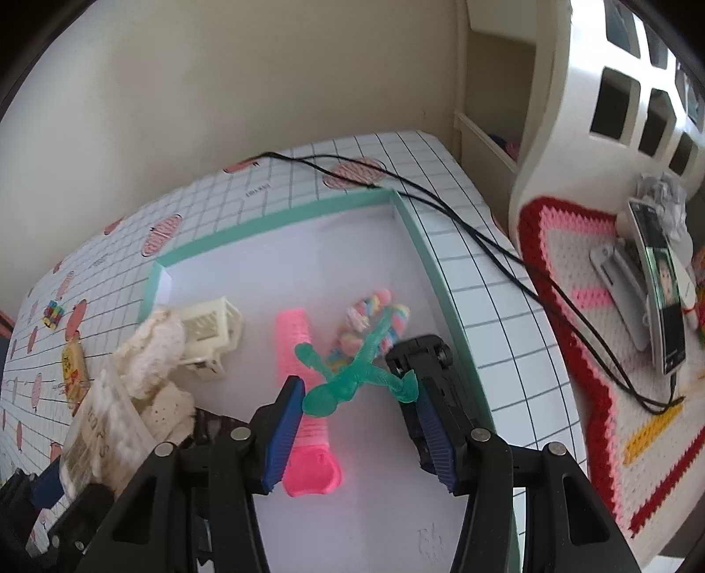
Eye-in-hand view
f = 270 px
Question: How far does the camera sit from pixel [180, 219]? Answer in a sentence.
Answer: From where the picture was taken, pixel [180, 219] is about 11.2 inches away.

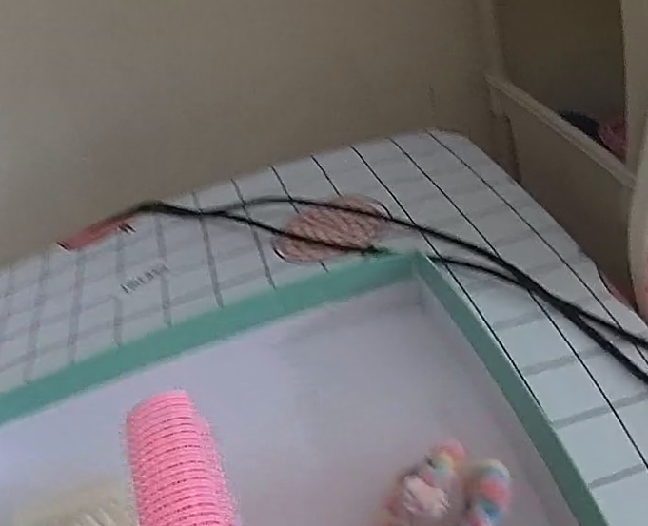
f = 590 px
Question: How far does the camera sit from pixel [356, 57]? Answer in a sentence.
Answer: From where the picture was taken, pixel [356, 57] is about 18.9 inches away.

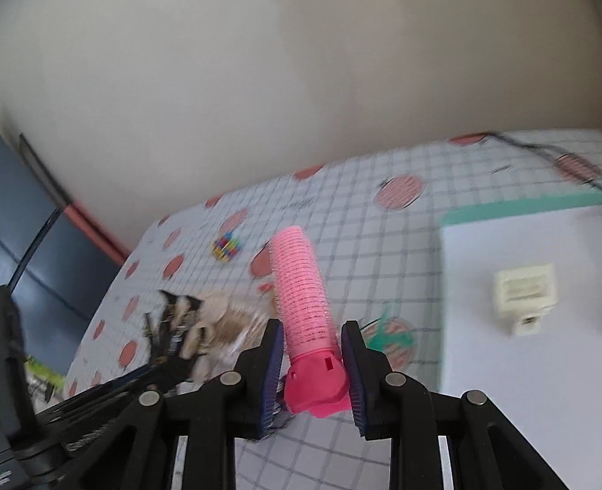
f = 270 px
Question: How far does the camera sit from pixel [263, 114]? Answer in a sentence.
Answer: From where the picture was taken, pixel [263, 114] is about 21.1 inches away.

